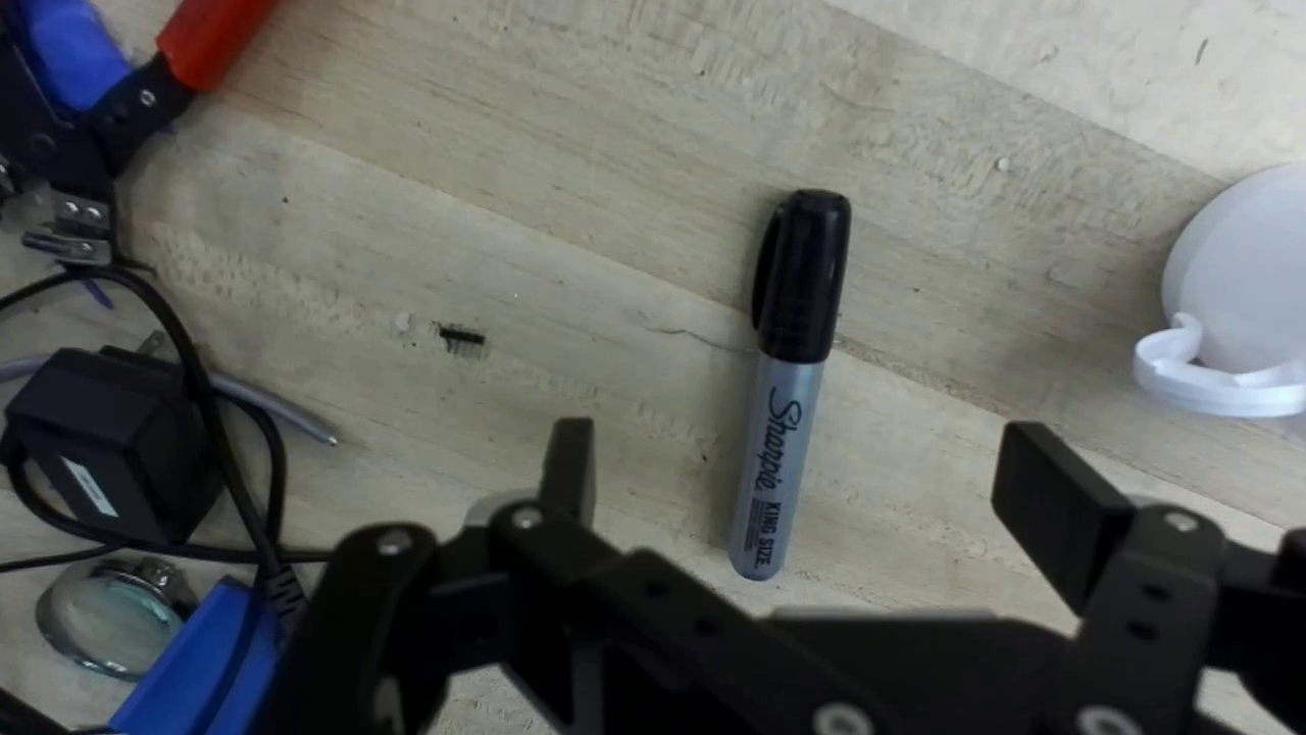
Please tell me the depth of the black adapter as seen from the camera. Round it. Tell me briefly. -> 23 cm.
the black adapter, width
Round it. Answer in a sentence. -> I'd estimate 8 cm.
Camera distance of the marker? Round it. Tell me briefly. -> About 22 cm from the camera.
